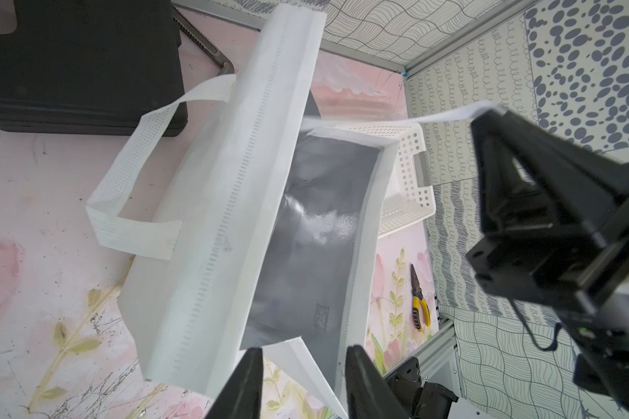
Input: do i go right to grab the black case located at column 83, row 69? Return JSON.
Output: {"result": false}
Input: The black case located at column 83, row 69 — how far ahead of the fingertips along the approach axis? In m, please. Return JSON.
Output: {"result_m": 0.244}
